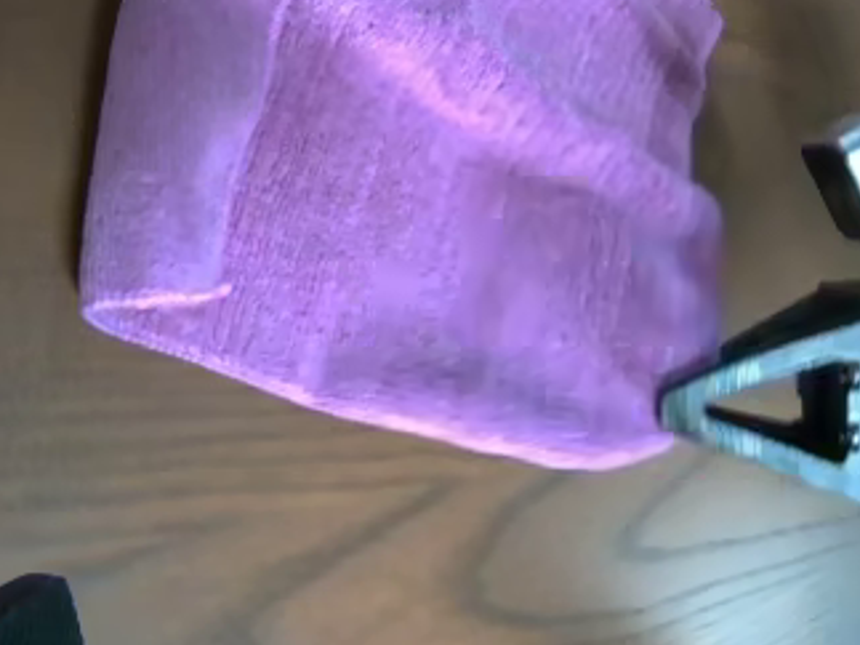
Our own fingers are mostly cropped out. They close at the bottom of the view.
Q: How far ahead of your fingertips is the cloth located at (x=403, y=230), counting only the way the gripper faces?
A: 9.2 inches
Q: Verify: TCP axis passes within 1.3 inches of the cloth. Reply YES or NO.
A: NO
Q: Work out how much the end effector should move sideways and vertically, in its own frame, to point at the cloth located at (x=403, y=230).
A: left 0.9 inches / down 1.6 inches
